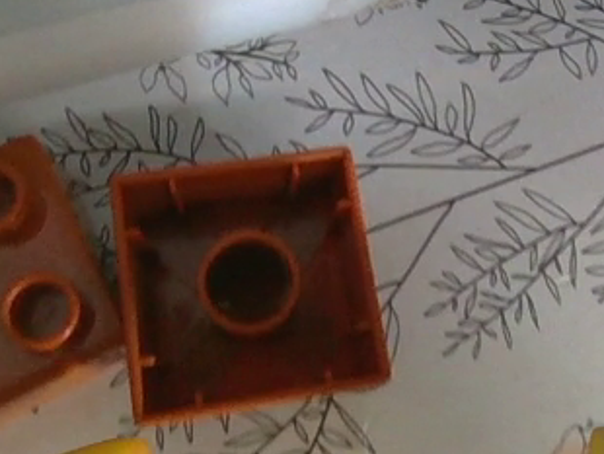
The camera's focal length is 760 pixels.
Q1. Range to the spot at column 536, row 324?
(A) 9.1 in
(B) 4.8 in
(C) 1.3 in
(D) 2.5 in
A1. B

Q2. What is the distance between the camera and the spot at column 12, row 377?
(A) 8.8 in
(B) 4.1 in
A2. B

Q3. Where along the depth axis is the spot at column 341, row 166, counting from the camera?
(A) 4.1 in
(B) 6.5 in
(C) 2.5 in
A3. A

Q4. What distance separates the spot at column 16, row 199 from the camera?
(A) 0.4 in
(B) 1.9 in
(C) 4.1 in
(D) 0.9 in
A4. C

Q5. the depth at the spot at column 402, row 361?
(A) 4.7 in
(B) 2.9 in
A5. A

